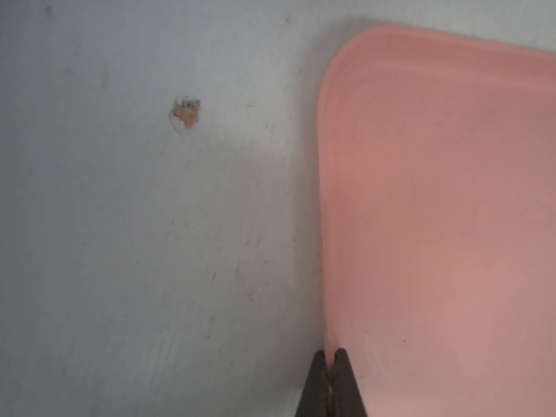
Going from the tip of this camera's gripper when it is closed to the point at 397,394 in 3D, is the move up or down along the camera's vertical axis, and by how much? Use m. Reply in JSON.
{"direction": "down", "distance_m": 0.028}

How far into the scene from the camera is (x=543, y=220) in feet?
0.328

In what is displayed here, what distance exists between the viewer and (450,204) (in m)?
0.097

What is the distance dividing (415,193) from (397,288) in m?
0.040

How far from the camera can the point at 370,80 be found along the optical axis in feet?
0.311

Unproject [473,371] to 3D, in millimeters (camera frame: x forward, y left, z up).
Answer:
(98, -93, -73)

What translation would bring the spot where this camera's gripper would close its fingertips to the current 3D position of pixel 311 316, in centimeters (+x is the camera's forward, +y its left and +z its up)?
(0.4, -0.2, 1.0)

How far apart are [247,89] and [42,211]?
0.077 m

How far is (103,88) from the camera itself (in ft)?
0.286

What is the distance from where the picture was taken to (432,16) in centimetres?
9.8

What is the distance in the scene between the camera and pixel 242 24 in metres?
0.091

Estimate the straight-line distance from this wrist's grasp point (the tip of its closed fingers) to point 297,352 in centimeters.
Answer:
0.7

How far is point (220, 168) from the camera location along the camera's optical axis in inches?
3.57

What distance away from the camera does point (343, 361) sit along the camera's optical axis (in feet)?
0.254

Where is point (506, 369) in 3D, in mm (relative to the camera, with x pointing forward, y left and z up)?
(98, -112, -74)

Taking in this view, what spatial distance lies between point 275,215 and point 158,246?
4.2 centimetres

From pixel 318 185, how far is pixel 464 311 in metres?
0.087

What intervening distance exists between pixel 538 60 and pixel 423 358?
0.477ft

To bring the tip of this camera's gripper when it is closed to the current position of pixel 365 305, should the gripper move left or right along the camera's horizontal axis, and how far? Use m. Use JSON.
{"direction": "right", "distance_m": 0.026}

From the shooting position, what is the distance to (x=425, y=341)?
9.6 cm

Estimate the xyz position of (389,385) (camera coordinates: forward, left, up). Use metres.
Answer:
(0.099, -0.051, -0.076)

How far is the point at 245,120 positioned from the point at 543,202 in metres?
0.148
